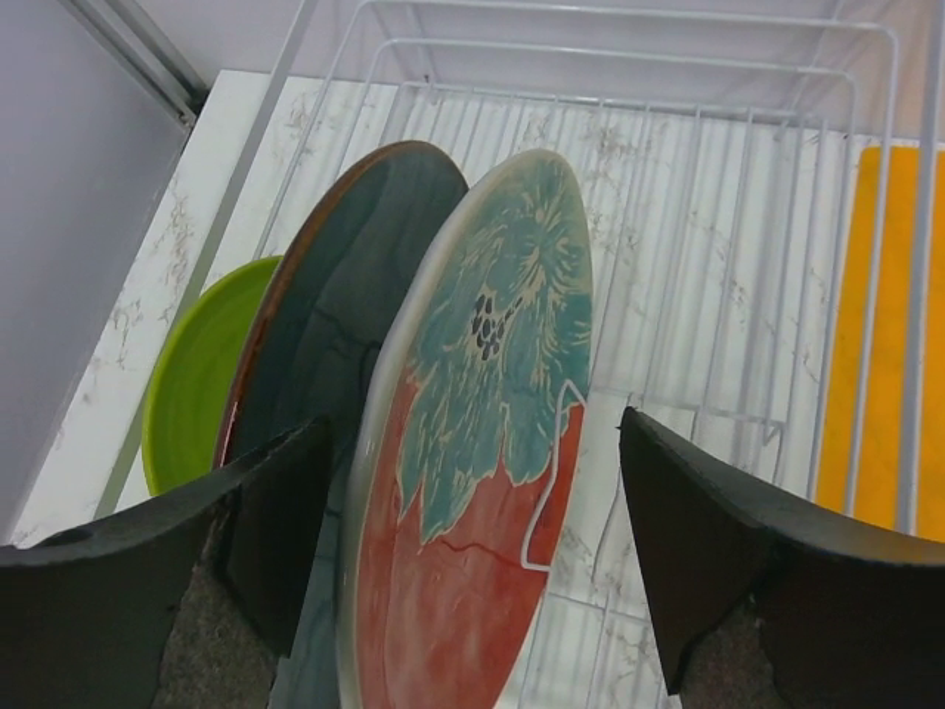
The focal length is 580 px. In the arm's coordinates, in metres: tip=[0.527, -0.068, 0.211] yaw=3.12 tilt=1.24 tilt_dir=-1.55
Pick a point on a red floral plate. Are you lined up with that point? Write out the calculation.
Red floral plate: pixel (473, 443)
Where the gripper would land if lowered vertically: (504, 472)
Error right in the image ≈ -0.007 m
Error up in the image ≈ 0.005 m
Image right, in the arm's axes = (cos(yaw), sin(yaw)) = (cos(3.12), sin(3.12)) = (-1.000, 0.022)
Image up, in the arm's axes = (-sin(yaw), cos(yaw)) = (-0.022, -1.000)
Move = error right × image right + error up × image up = -0.007 × (-1.000, 0.022) + 0.005 × (-0.022, -1.000) = (0.007, -0.005) m
Target = tip + move = (0.527, -0.068) + (0.007, -0.005) = (0.534, -0.073) m
Distance to move = √(0.007² + (-0.005)²) = 0.009 m
Lined up (within 0.02 m)? 0.009 < 0.02, so yes
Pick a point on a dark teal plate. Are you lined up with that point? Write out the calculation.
Dark teal plate: pixel (332, 325)
Where the gripper would land if lowered vertically: (504, 472)
Error right in the image ≈ -0.039 m
Error up in the image ≈ 0.030 m
Image right, in the arm's axes = (cos(yaw), sin(yaw)) = (cos(3.12), sin(3.12)) = (-1.000, 0.022)
Image up, in the arm's axes = (-sin(yaw), cos(yaw)) = (-0.022, -1.000)
Move = error right × image right + error up × image up = -0.039 × (-1.000, 0.022) + 0.030 × (-0.022, -1.000) = (0.038, -0.031) m
Target = tip + move = (0.527, -0.068) + (0.038, -0.031) = (0.565, -0.099) m
Distance to move = √(0.038² + (-0.031)²) = 0.049 m
Lined up (within 0.02 m)? 0.049 ≥ 0.02, so no
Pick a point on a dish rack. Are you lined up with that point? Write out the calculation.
Dish rack: pixel (709, 251)
Where the gripper would land if lowered vertically: (504, 472)
Error right in the image ≈ 0.117 m
Error up in the image ≈ 0.147 m
Image right, in the arm's axes = (cos(yaw), sin(yaw)) = (cos(3.12), sin(3.12)) = (-1.000, 0.022)
Image up, in the arm's axes = (-sin(yaw), cos(yaw)) = (-0.022, -1.000)
Move = error right × image right + error up × image up = 0.117 × (-1.000, 0.022) + 0.147 × (-0.022, -1.000) = (-0.120, -0.144) m
Target = tip + move = (0.527, -0.068) + (-0.120, -0.144) = (0.407, -0.212) m
Distance to move = √((-0.120)² + (-0.144)²) = 0.187 m
Lined up (within 0.02 m)? 0.187 ≥ 0.02, so no
